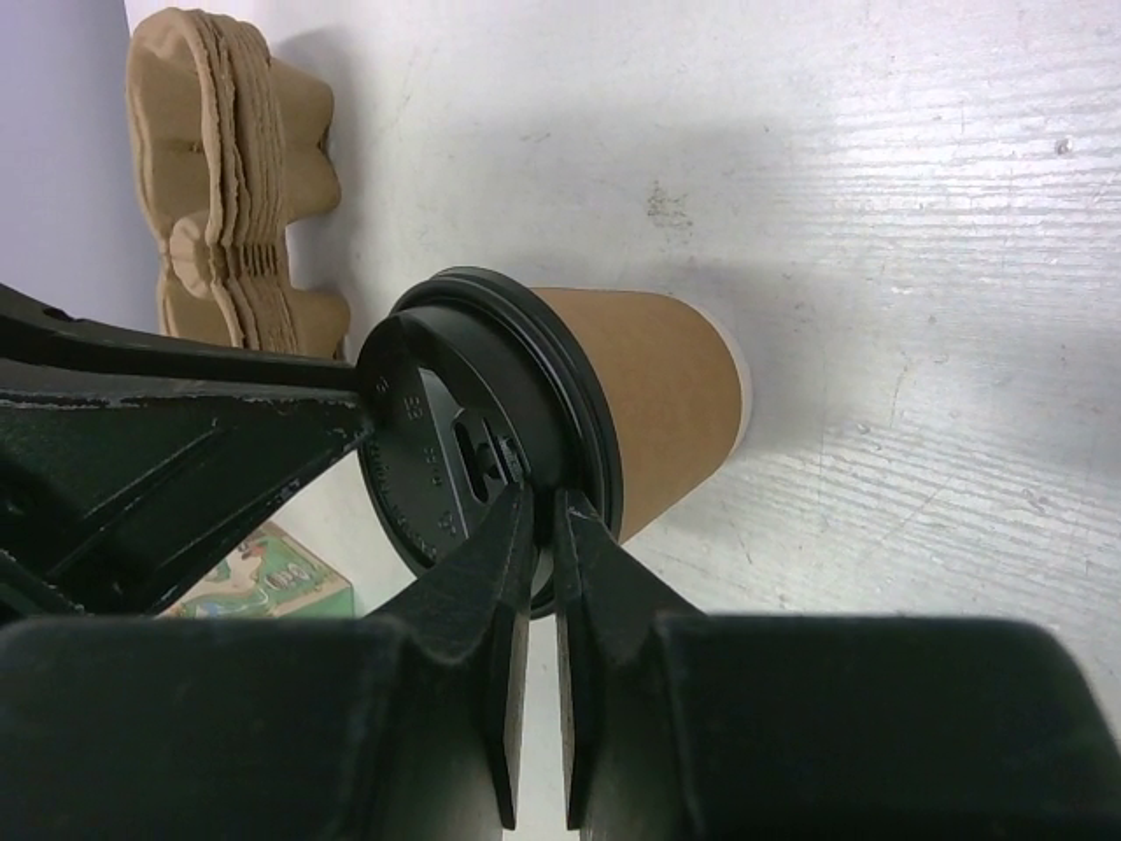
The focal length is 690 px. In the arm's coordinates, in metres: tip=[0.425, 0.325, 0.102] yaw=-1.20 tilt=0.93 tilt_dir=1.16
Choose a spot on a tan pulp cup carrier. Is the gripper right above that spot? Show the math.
Tan pulp cup carrier: pixel (228, 123)
Spot straight below the gripper: (697, 443)
Error right in the picture ≈ -0.215 m
Error up in the picture ≈ 0.100 m
Picture right, in the arm's axes = (cos(yaw), sin(yaw)) = (cos(-1.20), sin(-1.20)) = (0.362, -0.932)
Picture up, in the arm's axes = (-sin(yaw), cos(yaw)) = (0.932, 0.362)
Move = error right × picture right + error up × picture up = -0.215 × (0.362, -0.932) + 0.100 × (0.932, 0.362) = (0.015, 0.237) m
Goal = tip + move = (0.425, 0.325) + (0.015, 0.237) = (0.440, 0.562) m
Length of the move = √(0.015² + 0.237²) = 0.237 m
Lined up (within 0.02 m)? 0.237 ≥ 0.02, so no
